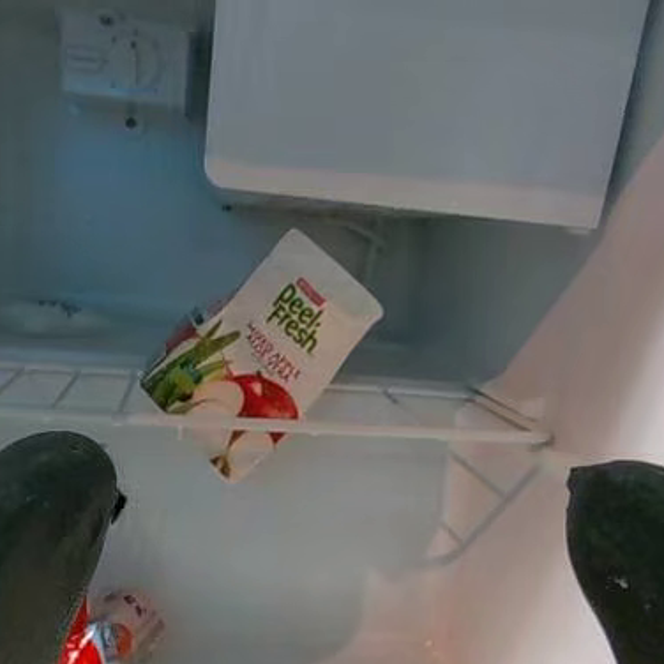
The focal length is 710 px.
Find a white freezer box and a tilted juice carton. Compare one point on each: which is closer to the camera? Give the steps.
White freezer box: at (422, 98), depth ~ 29.2 cm
Tilted juice carton: at (265, 350), depth ~ 34.9 cm
Depths: 29.2 < 34.9
Answer: white freezer box
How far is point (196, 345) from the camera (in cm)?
33.5
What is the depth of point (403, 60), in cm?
28.7
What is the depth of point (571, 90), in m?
0.296
